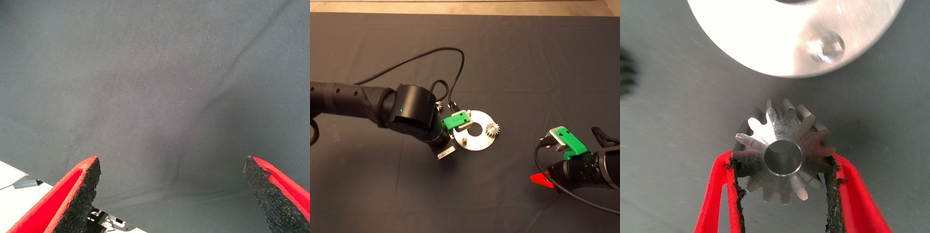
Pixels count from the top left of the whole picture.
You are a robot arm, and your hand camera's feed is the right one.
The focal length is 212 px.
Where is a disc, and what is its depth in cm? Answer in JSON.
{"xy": [746, 34], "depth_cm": 13.5}
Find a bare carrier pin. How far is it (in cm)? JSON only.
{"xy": [826, 47], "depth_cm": 13.5}
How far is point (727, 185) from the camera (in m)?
0.079
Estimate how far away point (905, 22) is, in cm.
13.2
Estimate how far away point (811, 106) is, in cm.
14.8
